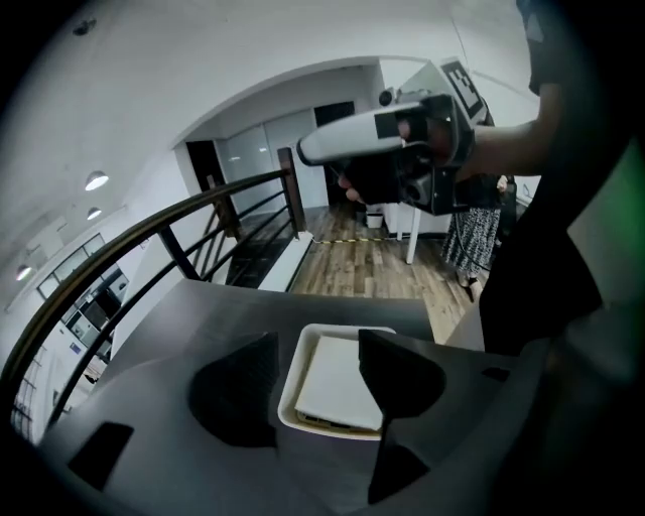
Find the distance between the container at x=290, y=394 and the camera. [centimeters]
13.8cm

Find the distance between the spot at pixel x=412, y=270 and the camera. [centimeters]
138.3cm

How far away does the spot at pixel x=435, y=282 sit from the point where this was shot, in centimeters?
119.3cm

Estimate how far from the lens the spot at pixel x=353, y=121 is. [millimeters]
87mm

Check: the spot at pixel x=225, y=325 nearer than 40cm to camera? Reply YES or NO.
YES

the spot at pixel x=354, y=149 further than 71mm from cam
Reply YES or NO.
YES

